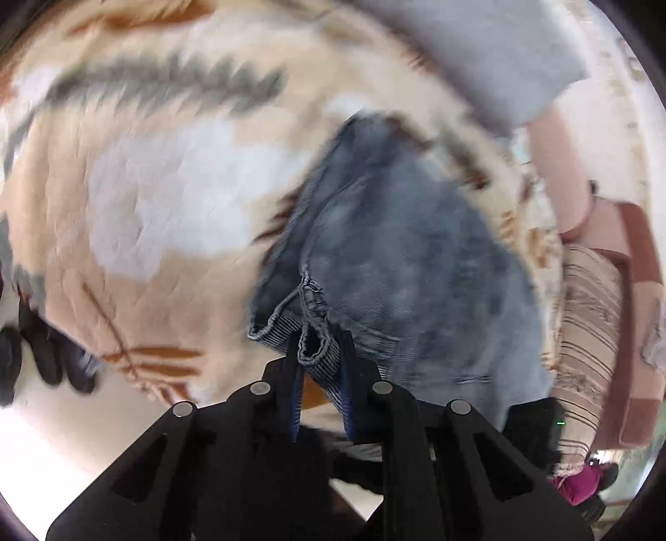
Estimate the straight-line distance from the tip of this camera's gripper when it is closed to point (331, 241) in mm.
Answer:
52

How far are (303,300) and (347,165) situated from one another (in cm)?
9.0

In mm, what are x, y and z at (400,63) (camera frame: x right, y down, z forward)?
(107, -281, 247)

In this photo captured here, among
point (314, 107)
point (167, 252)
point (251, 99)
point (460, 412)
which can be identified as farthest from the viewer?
point (314, 107)

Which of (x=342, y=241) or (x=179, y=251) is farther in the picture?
(x=342, y=241)

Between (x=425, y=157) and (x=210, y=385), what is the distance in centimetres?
26.2

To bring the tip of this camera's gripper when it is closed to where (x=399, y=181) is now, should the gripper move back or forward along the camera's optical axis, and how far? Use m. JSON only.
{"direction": "forward", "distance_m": 0.023}

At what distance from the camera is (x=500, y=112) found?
29.2cm

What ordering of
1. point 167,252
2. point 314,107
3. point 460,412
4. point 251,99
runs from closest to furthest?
point 460,412, point 167,252, point 251,99, point 314,107

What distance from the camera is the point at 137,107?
0.100 meters

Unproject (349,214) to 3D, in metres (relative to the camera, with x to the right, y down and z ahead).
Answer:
(0.017, -0.033, 0.143)

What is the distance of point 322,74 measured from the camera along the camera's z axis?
164 millimetres

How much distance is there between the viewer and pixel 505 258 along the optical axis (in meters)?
0.228

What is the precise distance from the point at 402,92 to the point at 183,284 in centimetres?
29.2

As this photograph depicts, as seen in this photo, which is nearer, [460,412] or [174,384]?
[460,412]

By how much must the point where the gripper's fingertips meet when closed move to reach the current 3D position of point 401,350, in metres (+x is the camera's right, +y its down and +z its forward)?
(0.050, 0.013, 0.016)

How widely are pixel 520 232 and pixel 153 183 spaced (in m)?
0.525

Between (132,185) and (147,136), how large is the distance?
0.032m

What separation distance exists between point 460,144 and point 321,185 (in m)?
0.264

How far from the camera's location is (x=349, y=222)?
0.143m

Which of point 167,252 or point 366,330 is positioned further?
point 366,330

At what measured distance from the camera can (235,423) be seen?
6.1cm

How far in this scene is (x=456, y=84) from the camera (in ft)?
0.973

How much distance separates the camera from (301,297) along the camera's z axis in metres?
0.127

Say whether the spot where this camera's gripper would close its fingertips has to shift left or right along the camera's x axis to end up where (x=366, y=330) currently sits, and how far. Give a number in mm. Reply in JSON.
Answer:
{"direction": "right", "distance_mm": 26}

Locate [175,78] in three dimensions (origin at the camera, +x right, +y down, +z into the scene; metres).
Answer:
(-0.096, -0.128, 0.112)

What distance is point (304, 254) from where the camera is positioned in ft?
0.441
